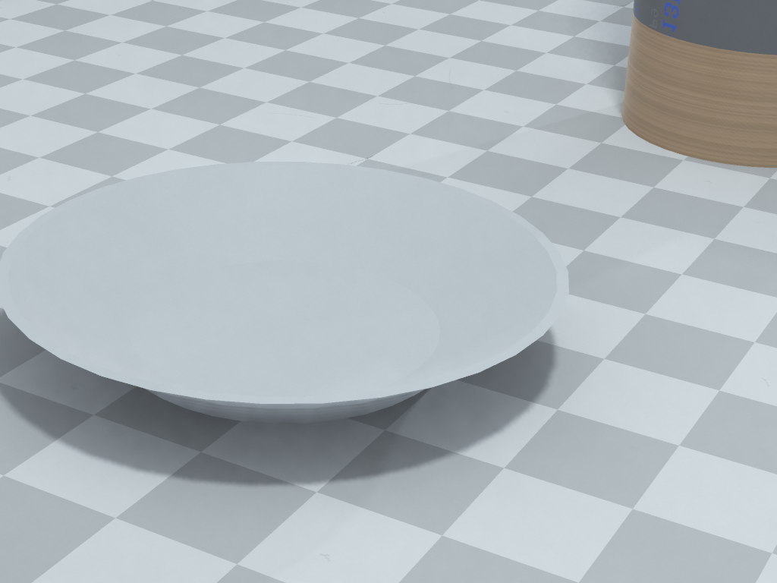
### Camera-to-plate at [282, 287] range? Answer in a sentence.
The plate at [282, 287] sits about 40.4 centimeters away.

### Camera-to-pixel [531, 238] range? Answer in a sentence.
Pixel [531, 238] sits about 39.6 centimeters away.

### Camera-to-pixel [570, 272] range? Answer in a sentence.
Pixel [570, 272] sits about 42.9 centimeters away.

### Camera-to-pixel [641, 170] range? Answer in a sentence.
Pixel [641, 170] sits about 50.5 centimeters away.

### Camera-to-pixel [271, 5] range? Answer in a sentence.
Pixel [271, 5] sits about 68.0 centimeters away.

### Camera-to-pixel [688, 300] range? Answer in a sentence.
Pixel [688, 300] sits about 41.4 centimeters away.

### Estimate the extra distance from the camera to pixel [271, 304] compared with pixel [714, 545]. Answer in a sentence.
My estimate is 8.5 centimeters.

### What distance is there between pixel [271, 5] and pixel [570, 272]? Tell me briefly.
Estimated: 30.0 centimeters.

